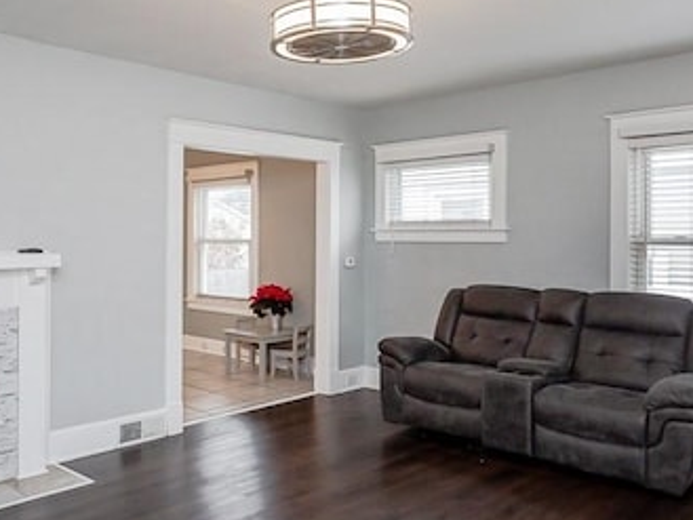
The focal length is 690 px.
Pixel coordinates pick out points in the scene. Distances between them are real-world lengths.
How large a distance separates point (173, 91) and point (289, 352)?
9.86ft

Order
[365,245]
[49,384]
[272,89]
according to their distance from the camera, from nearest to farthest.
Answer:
1. [49,384]
2. [272,89]
3. [365,245]

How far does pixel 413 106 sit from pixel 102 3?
10.4 feet

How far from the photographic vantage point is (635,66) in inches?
189

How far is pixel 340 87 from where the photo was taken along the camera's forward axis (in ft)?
17.7

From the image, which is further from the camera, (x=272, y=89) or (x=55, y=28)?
(x=272, y=89)

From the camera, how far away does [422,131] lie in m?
6.00

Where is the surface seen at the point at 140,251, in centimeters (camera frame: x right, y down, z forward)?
(-142, -6, 466)

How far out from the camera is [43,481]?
12.6ft

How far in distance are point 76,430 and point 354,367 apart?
2.75 meters

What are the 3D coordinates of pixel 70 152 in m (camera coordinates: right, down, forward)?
(-1.74, -0.68, 4.25)

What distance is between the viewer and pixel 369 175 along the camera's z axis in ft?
20.9

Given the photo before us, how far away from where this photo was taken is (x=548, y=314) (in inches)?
192

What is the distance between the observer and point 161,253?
4.77m

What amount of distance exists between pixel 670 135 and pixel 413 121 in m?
2.13

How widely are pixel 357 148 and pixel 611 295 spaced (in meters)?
2.69

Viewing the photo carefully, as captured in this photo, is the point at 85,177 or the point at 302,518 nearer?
the point at 302,518

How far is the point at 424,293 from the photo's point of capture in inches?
238

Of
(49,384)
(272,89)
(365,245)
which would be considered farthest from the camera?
(365,245)

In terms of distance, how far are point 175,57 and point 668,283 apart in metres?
3.59

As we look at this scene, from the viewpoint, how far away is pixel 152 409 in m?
4.73

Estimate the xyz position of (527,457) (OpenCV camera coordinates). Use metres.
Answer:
(1.11, 1.22, 4.36)
